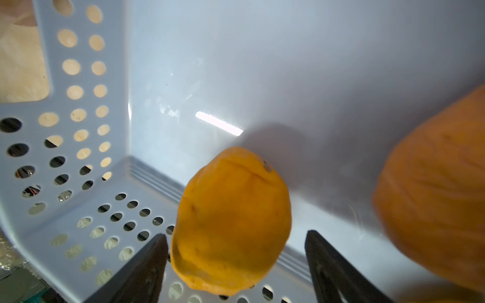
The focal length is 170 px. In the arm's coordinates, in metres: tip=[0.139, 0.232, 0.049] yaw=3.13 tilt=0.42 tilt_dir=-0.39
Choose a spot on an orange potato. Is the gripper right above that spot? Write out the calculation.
Orange potato: pixel (230, 222)
Where the gripper would land: (237, 242)
Offset right in the picture ≈ 0.000 m
Offset up in the picture ≈ 0.022 m
Picture right, in the arm's axes = (cos(yaw), sin(yaw)) = (cos(3.13), sin(3.13)) = (-1.000, 0.012)
Picture up, in the arm's axes = (-sin(yaw), cos(yaw)) = (-0.012, -1.000)
Move = offset right · picture right + offset up · picture up = 0.000 · (-1.000, 0.012) + 0.022 · (-0.012, -1.000) = (0.000, -0.022) m
Target = tip + move = (0.139, 0.232) + (0.000, -0.022) = (0.139, 0.210) m
Length of the move = √(0.000² + (-0.022)²) = 0.022 m
Lined up (within 0.02 m)? 0.022 ≥ 0.02, so no
